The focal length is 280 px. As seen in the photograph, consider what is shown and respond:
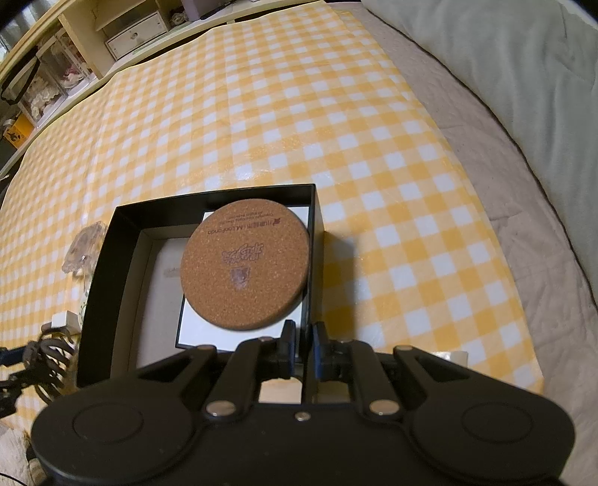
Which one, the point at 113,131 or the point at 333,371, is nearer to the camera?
the point at 333,371

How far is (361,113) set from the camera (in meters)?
0.291

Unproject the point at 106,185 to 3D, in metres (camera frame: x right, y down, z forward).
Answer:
(-0.305, -0.112, 0.332)

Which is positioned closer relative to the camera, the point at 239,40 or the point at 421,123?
the point at 421,123

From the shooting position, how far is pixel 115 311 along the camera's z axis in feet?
0.699

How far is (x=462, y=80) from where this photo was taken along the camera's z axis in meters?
0.284

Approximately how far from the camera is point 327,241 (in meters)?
0.242

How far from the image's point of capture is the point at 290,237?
186 millimetres

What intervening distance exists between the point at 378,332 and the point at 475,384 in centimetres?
15.3

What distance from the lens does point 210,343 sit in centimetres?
17.3

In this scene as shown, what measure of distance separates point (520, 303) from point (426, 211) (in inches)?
4.86

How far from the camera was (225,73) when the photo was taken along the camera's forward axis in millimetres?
362

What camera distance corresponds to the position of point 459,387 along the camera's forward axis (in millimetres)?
55

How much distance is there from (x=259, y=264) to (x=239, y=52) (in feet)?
1.392

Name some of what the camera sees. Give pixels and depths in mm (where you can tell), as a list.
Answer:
- cork coaster (245, 265): 183 mm
- black box (305, 374)

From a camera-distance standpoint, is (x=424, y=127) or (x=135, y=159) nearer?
(x=424, y=127)

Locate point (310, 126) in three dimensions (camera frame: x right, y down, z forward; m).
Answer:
(0.005, -0.153, 0.295)

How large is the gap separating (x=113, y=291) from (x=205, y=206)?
0.121 m
